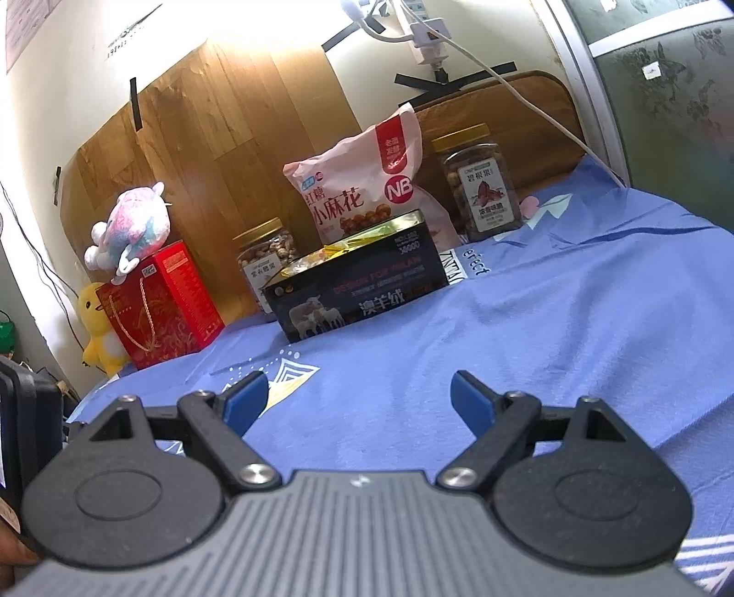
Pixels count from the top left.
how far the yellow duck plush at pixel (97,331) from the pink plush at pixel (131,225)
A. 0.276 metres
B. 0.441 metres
A.
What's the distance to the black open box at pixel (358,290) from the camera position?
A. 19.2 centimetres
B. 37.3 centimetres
B.
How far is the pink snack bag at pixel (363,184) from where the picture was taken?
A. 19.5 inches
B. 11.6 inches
A.
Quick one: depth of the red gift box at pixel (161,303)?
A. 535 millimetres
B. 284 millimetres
A.
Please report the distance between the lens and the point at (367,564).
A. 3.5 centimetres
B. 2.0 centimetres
A.
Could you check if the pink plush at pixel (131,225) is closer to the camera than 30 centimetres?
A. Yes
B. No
B.
